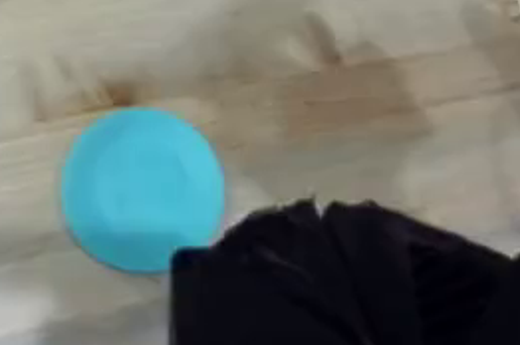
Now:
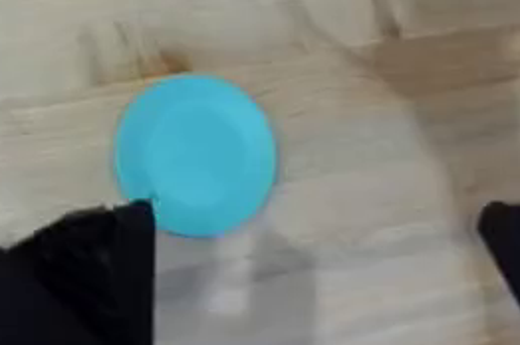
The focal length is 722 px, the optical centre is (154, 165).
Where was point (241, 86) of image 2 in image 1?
[185, 117]
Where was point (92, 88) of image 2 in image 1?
[35, 124]
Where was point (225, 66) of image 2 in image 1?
[169, 98]
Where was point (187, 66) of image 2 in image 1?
[131, 99]
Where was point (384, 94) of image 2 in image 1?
[325, 120]
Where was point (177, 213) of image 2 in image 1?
[126, 249]
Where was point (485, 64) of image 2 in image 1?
[421, 88]
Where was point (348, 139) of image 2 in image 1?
[292, 167]
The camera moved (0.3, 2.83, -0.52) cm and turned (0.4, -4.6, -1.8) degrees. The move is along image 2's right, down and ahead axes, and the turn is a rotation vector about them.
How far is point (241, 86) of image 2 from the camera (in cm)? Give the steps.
Match in image 1: (185, 117)
Lens distortion: small
Corrected for the turn = (185, 117) rotated by (-0.4, 4.6, 1.8) degrees = (245, 124)
Parallax in y = 124 - 86 = 38 px
Pixels from centre = 124 - 165 = -41 px
Depth = (focal length × move down - pixels from centre × move ahead) / parallax = (722 × 2.83 - (-41) × (-0.52)) / 38 = (2043.26 - 21.32) / 38 = 2021.94 / 38 = 53.2 cm
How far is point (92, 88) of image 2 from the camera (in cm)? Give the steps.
Match in image 1: (35, 124)
Lens distortion: small
Corrected for the turn = (35, 124) rotated by (-0.4, 4.6, 1.8) degrees = (95, 127)
Parallax in y = 127 - 88 = 39 px
Pixels from centre = 127 - 165 = -38 px
Depth = (focal length × move down - pixels from centre × move ahead) / parallax = (722 × 2.83 - (-38) × (-0.52)) / 39 = (2043.26 - 19.76) / 39 = 2023.5 / 39 = 51.9 cm
